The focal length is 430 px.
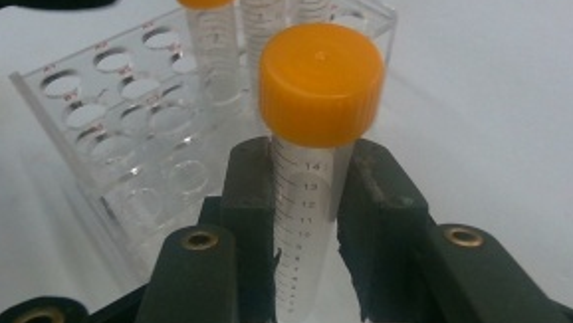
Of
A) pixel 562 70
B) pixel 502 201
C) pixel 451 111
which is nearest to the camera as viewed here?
pixel 502 201

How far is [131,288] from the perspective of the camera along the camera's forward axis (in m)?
0.192

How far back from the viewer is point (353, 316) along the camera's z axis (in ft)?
0.600

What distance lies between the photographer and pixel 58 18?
0.331 m

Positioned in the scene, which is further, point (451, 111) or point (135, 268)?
point (451, 111)

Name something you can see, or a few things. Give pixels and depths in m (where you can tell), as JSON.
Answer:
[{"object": "clear rack", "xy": [143, 139]}, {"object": "capped tube", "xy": [306, 187], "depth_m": 0.078}]

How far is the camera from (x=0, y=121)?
0.857ft

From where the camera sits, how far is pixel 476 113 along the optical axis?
26.0 centimetres

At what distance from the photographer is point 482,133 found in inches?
9.85

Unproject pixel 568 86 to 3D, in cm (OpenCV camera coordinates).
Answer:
(17.6, -4.7, 27.5)

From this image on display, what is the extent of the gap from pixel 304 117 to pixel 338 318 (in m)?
0.142

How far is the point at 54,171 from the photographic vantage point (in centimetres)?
23.7

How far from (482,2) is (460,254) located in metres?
0.327

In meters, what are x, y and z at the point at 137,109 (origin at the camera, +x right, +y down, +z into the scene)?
(-0.058, -0.020, 0.168)

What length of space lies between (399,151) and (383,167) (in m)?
0.166

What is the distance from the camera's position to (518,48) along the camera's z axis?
301 mm

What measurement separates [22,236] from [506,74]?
0.299 m

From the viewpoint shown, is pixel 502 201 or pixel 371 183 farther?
pixel 502 201
